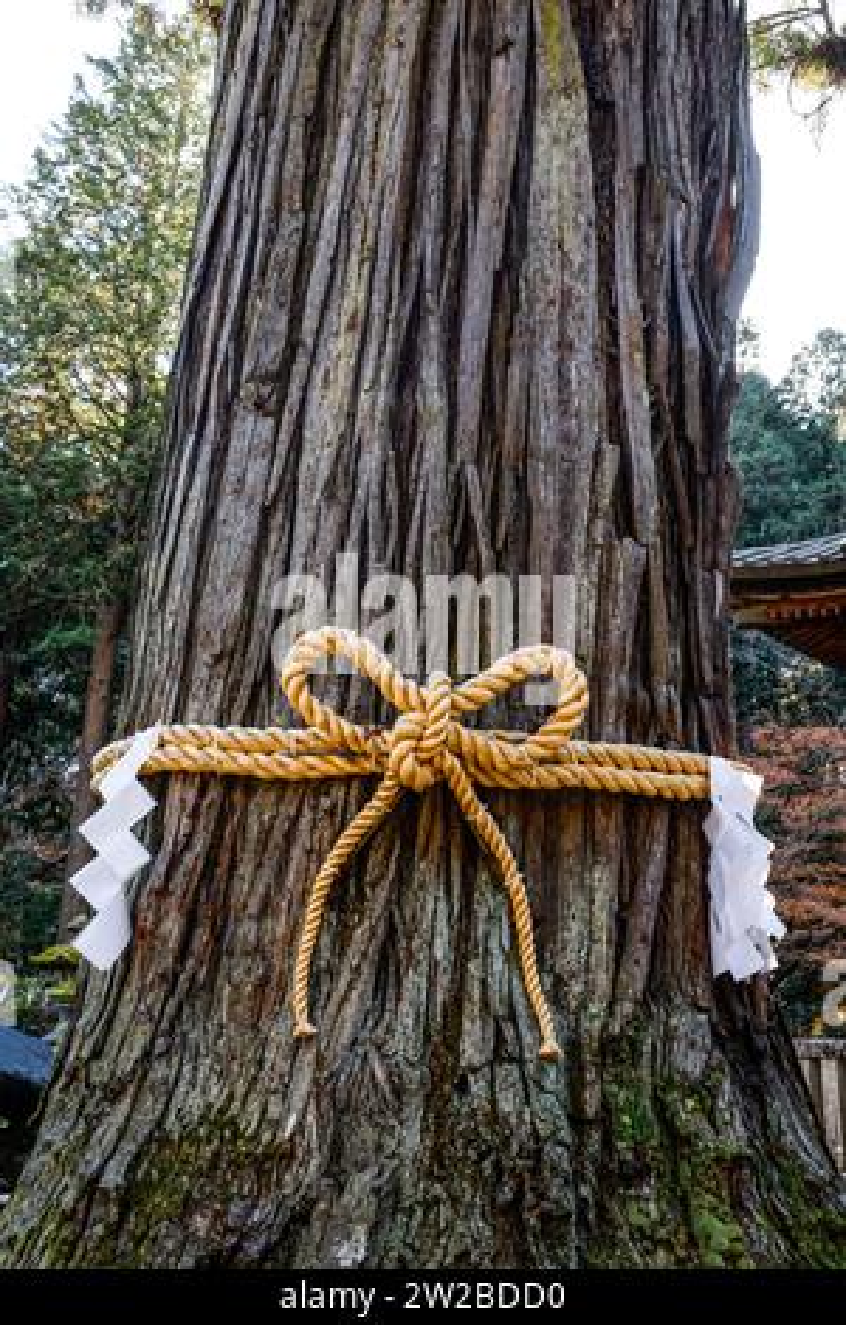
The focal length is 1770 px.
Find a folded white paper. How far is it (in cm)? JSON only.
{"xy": [114, 855], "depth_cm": 375.1}
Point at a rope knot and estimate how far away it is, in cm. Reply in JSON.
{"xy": [421, 737], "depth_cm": 357.8}
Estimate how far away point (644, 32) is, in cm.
440.5
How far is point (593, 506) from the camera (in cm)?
399.0
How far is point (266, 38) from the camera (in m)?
4.433
